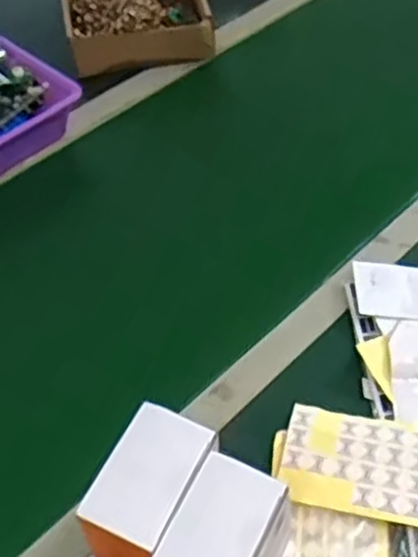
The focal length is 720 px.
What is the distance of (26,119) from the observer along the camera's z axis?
2.918ft

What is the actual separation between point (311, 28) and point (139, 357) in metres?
0.666

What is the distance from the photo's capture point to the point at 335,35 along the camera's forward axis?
1304mm

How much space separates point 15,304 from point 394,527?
0.787 metres

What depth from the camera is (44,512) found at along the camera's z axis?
1.256 metres

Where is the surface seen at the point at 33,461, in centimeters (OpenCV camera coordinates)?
(-29.5, 30.9, 125.0)

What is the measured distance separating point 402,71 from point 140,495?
1.112m

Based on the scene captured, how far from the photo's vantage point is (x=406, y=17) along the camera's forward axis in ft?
4.431

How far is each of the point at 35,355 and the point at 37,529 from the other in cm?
29.2

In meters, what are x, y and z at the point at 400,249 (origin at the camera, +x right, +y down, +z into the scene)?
(0.220, -0.033, 0.819)

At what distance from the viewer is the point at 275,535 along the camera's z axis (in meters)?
0.588

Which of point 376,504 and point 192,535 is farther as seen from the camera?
point 376,504

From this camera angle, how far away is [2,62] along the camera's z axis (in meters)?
0.951

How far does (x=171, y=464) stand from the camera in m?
0.535

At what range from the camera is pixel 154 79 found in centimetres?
103.2

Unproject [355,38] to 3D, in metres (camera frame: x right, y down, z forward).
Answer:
(0.274, -0.448, 1.320)

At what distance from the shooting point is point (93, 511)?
513 millimetres

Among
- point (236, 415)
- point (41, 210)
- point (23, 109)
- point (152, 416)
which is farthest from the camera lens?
point (41, 210)

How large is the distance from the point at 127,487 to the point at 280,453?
177 millimetres

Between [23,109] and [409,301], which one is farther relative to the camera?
[23,109]

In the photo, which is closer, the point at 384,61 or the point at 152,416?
the point at 152,416

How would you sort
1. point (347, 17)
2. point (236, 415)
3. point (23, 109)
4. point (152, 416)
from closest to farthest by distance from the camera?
point (152, 416) < point (236, 415) < point (23, 109) < point (347, 17)

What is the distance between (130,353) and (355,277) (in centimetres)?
60.3
